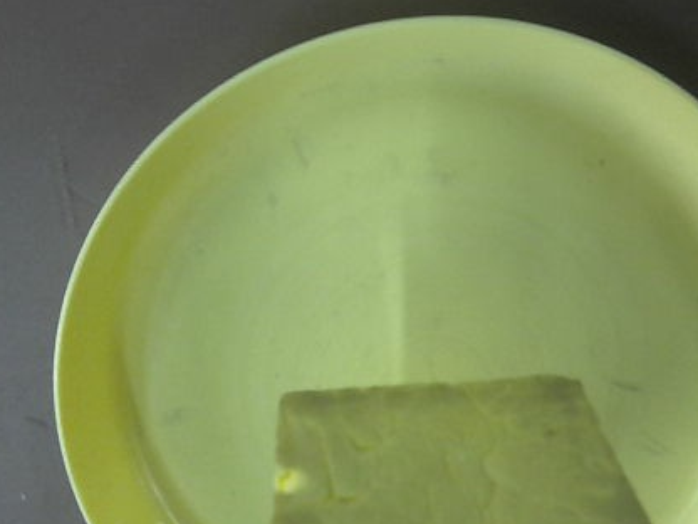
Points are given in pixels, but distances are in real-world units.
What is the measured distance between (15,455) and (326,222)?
109 mm

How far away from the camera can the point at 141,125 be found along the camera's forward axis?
0.19 metres

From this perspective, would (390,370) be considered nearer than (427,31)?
No

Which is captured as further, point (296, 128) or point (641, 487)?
point (641, 487)

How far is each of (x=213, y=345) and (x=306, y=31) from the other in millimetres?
82

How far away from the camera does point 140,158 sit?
0.590 feet

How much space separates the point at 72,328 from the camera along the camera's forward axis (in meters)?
0.19

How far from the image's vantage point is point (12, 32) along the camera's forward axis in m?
0.19

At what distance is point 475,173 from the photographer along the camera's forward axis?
18.8cm

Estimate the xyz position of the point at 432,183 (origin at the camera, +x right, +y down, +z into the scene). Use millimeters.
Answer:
(20, -19, 189)

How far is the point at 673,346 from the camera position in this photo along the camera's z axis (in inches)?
7.79

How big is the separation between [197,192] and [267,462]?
7.6 centimetres

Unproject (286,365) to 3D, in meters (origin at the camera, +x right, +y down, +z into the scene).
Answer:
(-0.016, 0.027, 0.204)

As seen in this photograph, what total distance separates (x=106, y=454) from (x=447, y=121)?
0.12m

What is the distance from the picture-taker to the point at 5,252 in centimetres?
20.1

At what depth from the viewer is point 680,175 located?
0.599ft

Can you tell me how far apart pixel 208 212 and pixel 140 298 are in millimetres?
27

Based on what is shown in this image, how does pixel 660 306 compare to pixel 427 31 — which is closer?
pixel 427 31

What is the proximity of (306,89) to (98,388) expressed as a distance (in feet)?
0.29

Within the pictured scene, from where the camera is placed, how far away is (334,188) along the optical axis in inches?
7.48

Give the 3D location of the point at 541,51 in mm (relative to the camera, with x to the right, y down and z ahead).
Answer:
(43, -47, 173)
